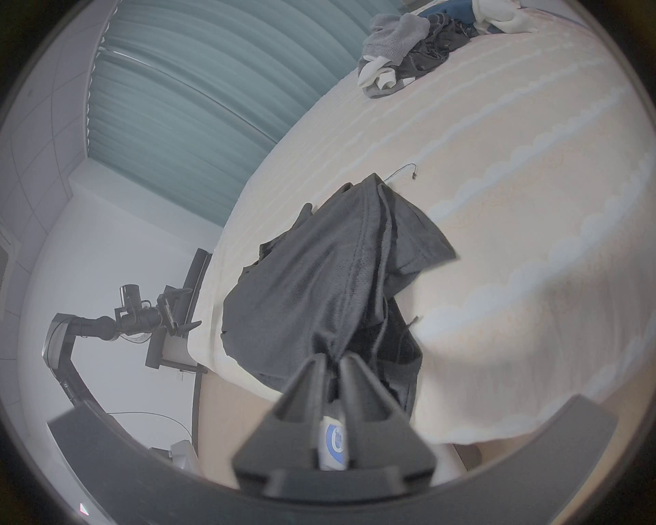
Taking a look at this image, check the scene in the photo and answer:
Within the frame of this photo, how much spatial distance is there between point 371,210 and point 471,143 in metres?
0.118

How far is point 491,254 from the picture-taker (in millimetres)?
83

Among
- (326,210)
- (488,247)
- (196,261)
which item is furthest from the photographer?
(196,261)

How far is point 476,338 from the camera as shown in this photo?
7.5 cm

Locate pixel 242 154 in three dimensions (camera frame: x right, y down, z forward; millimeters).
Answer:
(-880, -1108, 1541)

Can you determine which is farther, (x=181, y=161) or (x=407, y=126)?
(x=181, y=161)

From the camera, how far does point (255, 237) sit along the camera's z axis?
1.424ft

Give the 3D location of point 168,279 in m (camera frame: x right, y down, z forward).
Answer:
(-2.160, 0.223, 1.905)

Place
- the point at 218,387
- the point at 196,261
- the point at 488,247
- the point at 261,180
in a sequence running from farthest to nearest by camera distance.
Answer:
1. the point at 196,261
2. the point at 218,387
3. the point at 261,180
4. the point at 488,247

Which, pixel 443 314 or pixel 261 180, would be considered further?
pixel 261 180

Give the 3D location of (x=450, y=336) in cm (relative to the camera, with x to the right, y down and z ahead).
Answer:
(7.2, 4.3, 8.6)

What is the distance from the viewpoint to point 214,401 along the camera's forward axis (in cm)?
143.3

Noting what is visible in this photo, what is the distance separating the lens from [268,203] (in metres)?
0.486

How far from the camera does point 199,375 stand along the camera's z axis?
182.1cm

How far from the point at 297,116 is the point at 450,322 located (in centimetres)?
177.9

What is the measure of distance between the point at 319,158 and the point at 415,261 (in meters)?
0.332

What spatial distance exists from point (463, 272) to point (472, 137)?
133 millimetres

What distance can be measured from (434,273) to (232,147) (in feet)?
6.750

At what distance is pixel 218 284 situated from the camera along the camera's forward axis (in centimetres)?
57.3

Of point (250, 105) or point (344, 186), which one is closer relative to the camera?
point (344, 186)

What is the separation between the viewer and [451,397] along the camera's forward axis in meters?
0.071

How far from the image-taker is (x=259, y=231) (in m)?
0.431

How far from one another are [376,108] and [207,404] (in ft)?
9.313
